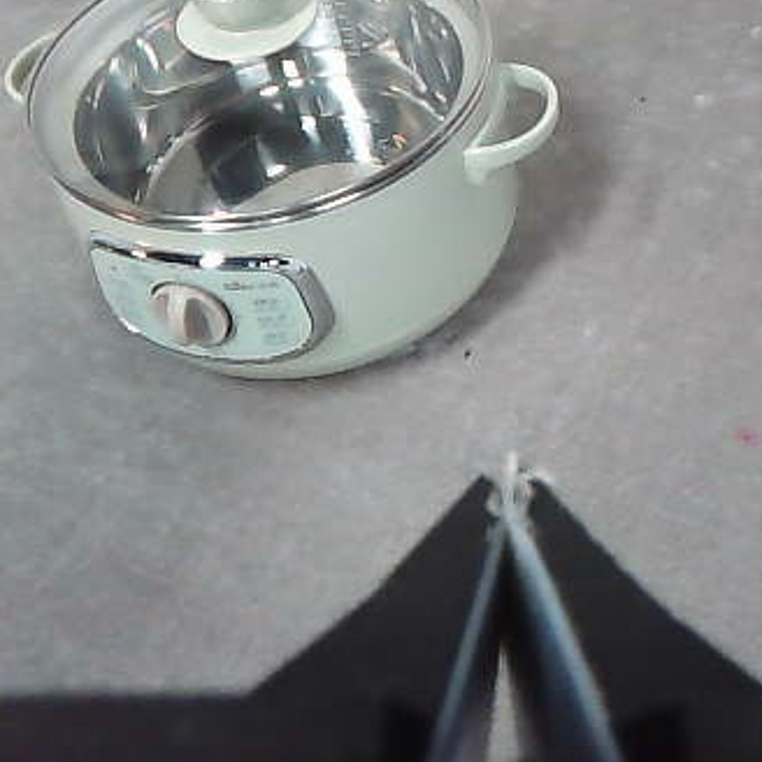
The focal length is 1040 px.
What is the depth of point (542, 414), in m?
0.548
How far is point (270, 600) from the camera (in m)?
0.494
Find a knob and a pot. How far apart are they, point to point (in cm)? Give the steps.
Knob: pixel (198, 321), depth ≈ 49.7 cm
Pot: pixel (279, 142), depth ≈ 63.3 cm
Gap across the image ≈ 10.5 cm
Depth gap = 63.3 - 49.7 = 13.6 cm
Total distance = √(gap across the image² + depth gap²) = √(10.5² + 13.6²) = 17.2 cm
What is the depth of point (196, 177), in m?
0.611
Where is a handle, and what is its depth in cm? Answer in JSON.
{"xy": [482, 159], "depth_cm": 51.0}
